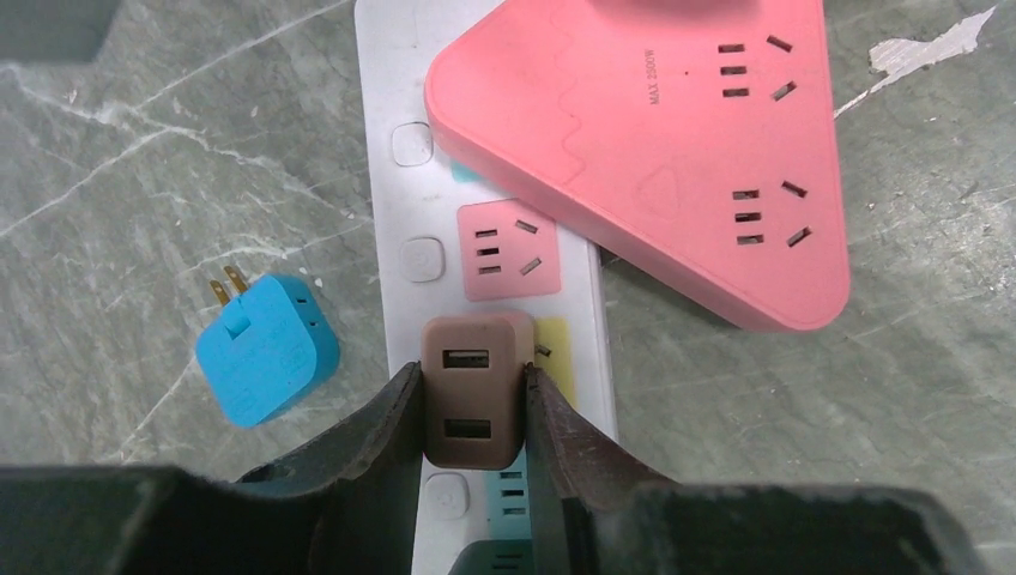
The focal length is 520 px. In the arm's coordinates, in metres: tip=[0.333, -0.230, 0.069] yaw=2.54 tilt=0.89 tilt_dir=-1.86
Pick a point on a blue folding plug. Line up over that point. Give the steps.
Blue folding plug: pixel (270, 344)
Spot straight below the gripper: (547, 326)
Offset right in the image: about -0.126 m
Offset up in the image: about -0.013 m
Image right, in the arm's axes = (cos(yaw), sin(yaw)) = (cos(2.54), sin(2.54)) = (-0.824, 0.566)
Image up, in the arm's axes = (-sin(yaw), cos(yaw)) = (-0.566, -0.824)
Move = offset right * image right + offset up * image up = -0.126 * (-0.824, 0.566) + (-0.013) * (-0.566, -0.824) = (0.111, -0.061) m
New position = tip + move = (0.333, -0.230) + (0.111, -0.061) = (0.444, -0.291) m
Length of the move = sqrt(0.111^2 + (-0.061)^2) = 0.127 m
Lined up before moving (within 0.02 m)? 0.127 >= 0.02, so no
